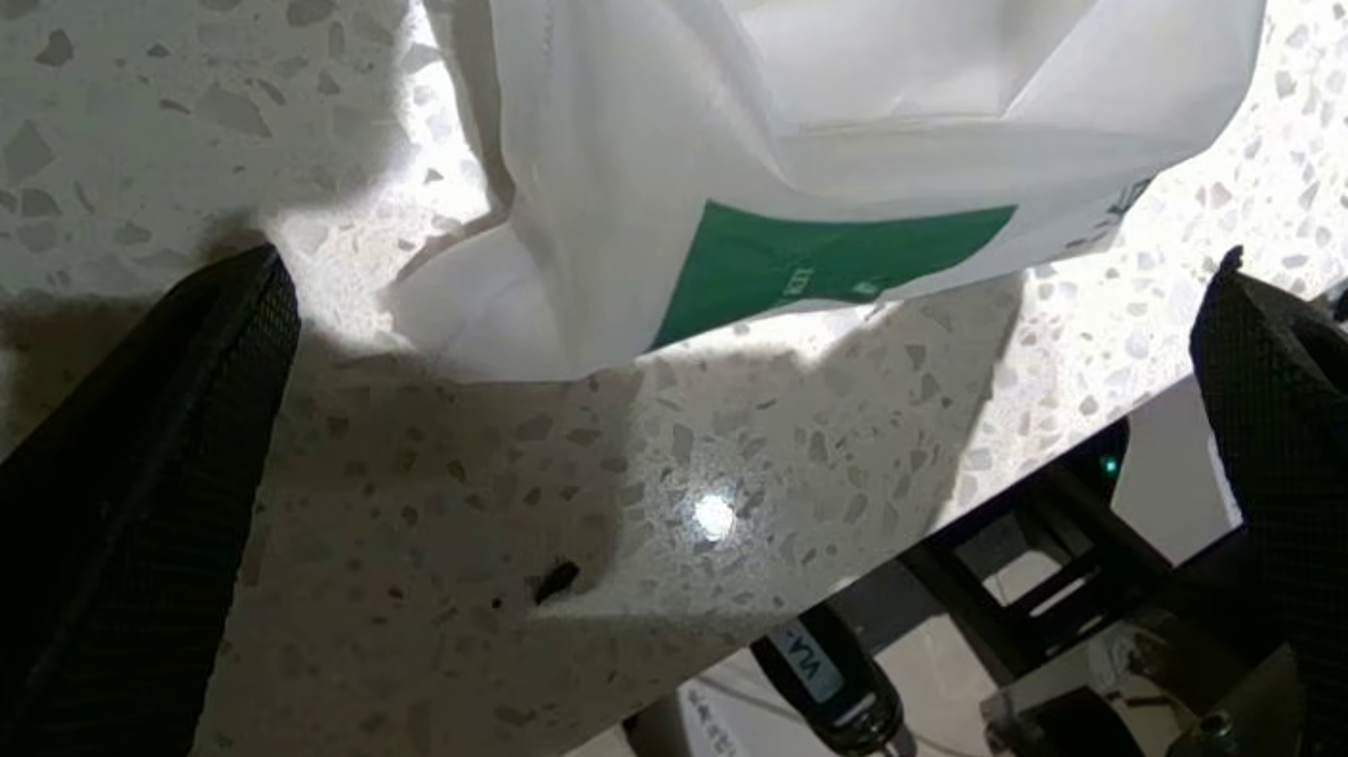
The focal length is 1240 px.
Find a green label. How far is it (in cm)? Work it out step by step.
Pixel: (767, 264)
Endpoints: (679, 275), (1011, 206)
Apparent size = √((1011 − 679)² + (275 − 206)²) = 339 px
Physical size ≈ 2.9 cm
Distance = focal length × physical size ÷ apparent size = 1240 × 2.9 ÷ 339 = 10.6 cm
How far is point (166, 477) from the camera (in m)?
0.103
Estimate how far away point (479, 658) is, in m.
0.154
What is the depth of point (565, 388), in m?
0.145
